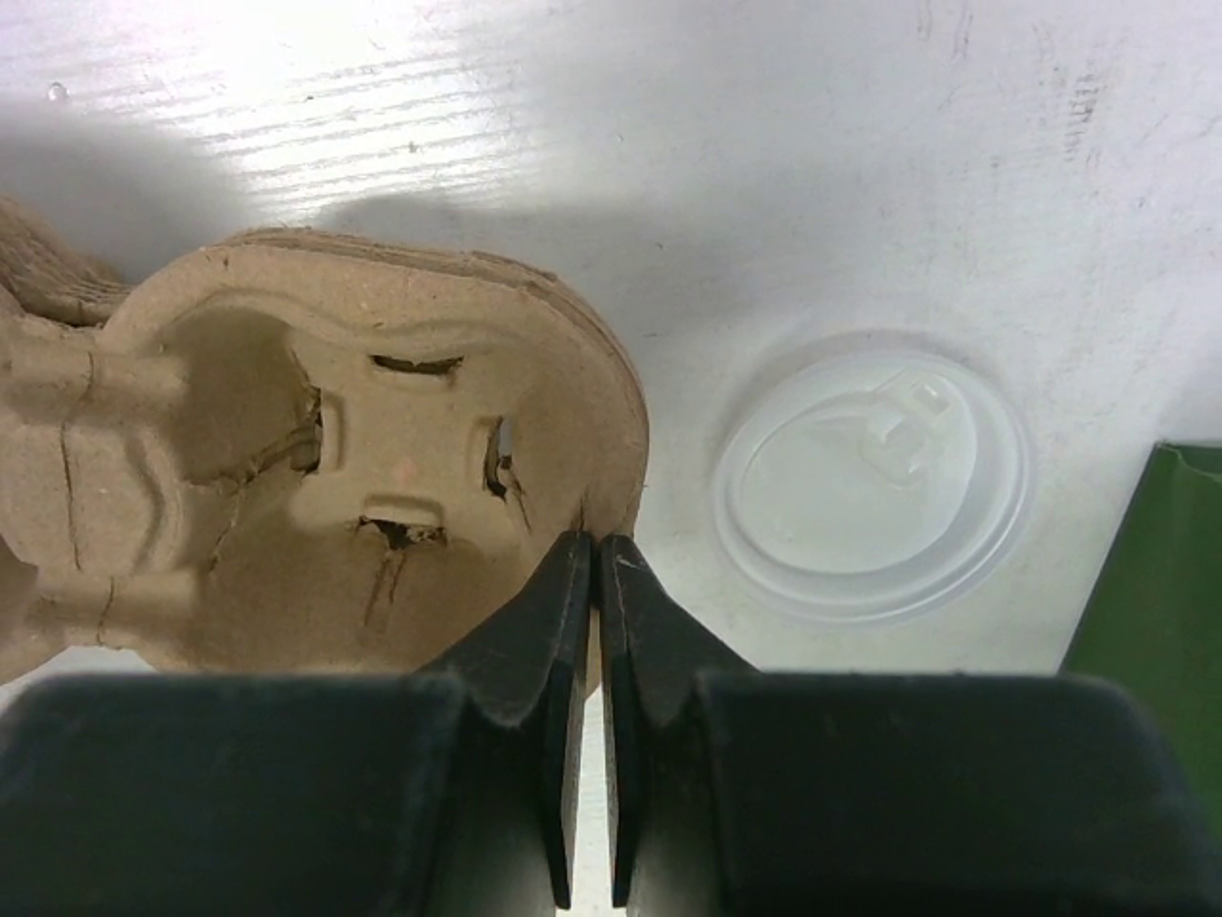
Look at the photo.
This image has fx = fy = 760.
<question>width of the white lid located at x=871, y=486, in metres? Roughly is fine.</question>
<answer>0.10m</answer>
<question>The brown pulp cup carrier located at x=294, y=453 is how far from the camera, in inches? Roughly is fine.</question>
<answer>7in</answer>
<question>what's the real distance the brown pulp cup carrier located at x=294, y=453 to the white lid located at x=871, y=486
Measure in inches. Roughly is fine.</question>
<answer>6in</answer>
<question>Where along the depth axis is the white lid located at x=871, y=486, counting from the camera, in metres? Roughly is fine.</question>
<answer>0.22m</answer>
